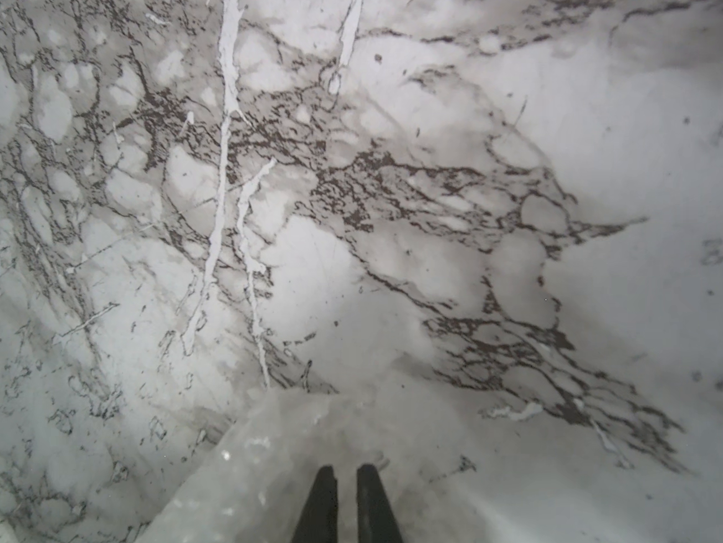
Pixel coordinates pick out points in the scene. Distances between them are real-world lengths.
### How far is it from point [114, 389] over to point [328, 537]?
approximately 13.0 centimetres

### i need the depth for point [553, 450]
approximately 10.4 centimetres

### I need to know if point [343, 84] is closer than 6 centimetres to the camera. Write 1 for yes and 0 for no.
0

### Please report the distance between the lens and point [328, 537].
approximately 7.0 centimetres

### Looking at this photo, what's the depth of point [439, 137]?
approximately 11.6 centimetres

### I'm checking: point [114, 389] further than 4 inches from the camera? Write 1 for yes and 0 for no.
1

